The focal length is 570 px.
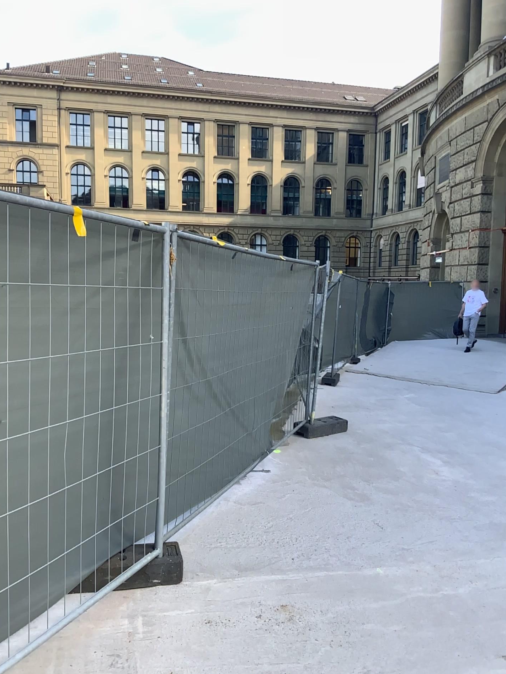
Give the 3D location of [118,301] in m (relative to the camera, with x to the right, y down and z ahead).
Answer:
(-0.70, -0.19, 2.94)

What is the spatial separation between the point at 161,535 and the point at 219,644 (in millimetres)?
912

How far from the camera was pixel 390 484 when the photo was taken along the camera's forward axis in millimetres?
4838

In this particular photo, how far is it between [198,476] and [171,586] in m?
1.12

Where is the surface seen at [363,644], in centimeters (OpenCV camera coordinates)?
(52, 146, 271)

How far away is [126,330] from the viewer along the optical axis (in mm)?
3048

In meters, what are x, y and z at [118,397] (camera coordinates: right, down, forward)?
(-0.75, 0.33, 3.16)

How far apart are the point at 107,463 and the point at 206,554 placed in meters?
0.87

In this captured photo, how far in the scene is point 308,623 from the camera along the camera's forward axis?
2.85 m

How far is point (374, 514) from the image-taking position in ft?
13.9

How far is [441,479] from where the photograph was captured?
16.4 feet

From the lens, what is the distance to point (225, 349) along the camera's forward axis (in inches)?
182

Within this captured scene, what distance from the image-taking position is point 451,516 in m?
4.23

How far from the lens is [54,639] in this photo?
2.63 m

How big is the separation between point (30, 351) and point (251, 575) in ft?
6.14

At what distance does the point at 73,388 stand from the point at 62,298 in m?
0.46

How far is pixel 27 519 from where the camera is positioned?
106 inches

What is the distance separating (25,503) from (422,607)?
2.10 m
